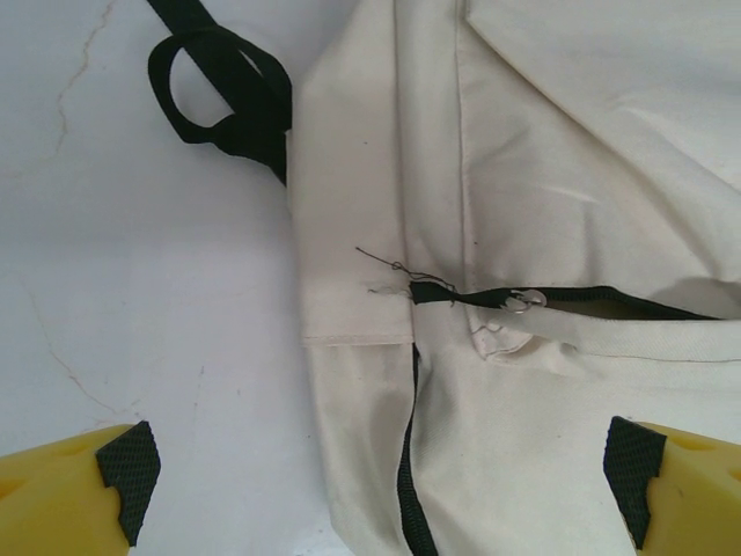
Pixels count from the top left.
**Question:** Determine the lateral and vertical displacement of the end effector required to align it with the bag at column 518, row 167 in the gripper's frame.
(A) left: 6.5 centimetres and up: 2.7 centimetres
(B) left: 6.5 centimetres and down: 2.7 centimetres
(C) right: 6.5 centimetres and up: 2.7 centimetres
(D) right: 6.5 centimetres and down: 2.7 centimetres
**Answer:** C

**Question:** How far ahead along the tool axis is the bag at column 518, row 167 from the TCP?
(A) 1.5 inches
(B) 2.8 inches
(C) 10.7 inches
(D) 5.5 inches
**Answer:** D

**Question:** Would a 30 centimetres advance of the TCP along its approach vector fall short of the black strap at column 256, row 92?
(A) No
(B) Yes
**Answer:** A

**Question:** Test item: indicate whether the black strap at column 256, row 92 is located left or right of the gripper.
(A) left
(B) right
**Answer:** A

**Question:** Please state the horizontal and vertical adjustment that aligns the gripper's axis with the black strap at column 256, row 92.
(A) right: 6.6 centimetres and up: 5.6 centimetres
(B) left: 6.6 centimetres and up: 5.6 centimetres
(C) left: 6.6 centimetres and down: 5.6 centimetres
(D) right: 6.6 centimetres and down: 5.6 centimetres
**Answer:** B

